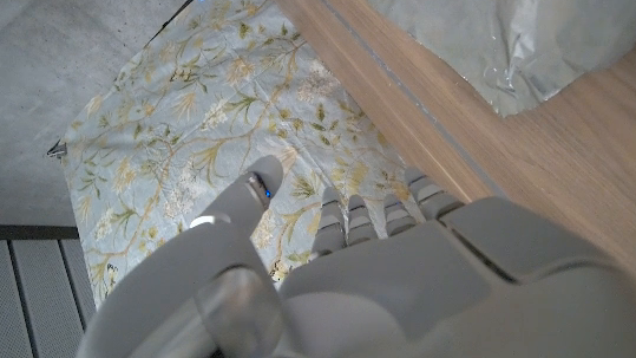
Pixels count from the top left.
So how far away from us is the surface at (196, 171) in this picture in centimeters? 68.4 cm
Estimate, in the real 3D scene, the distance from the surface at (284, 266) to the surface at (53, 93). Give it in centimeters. 110.5 cm
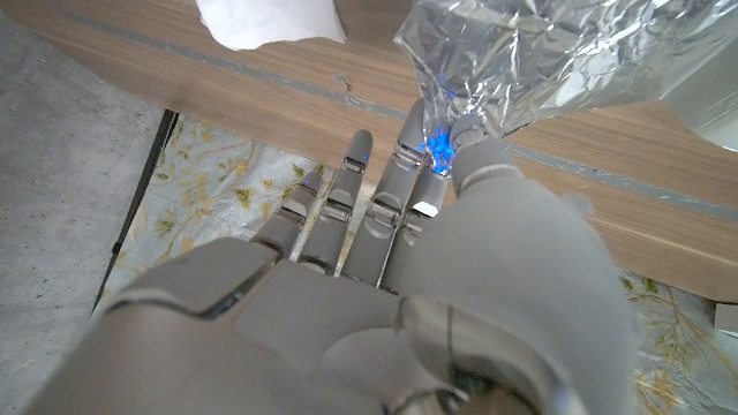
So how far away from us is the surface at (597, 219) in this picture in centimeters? 33.7 cm
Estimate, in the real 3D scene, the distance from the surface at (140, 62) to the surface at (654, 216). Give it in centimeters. 73.6 cm
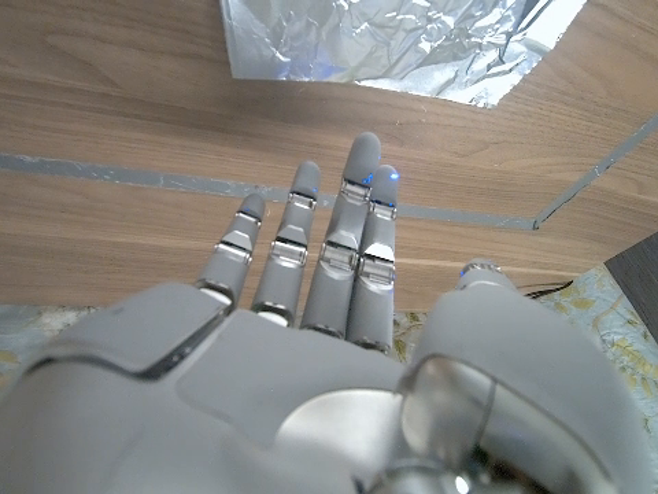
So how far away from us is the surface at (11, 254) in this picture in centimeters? 35.5 cm
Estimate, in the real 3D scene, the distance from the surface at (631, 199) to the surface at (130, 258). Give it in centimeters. 60.7 cm
